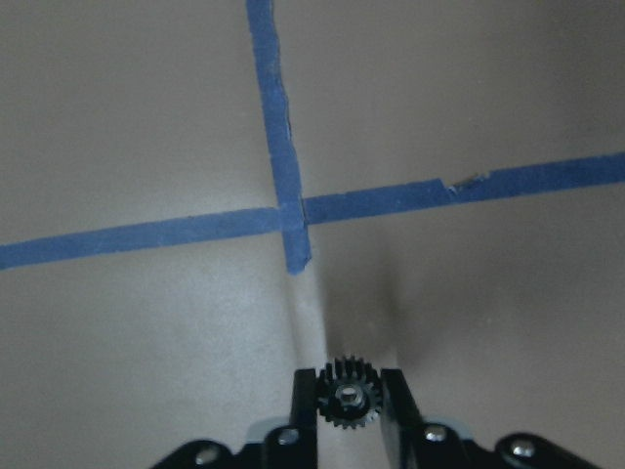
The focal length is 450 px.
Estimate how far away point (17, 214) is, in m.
0.181
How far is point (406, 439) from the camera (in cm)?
11.7
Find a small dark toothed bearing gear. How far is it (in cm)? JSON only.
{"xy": [348, 385], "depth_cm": 14.6}
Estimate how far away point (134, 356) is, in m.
0.184
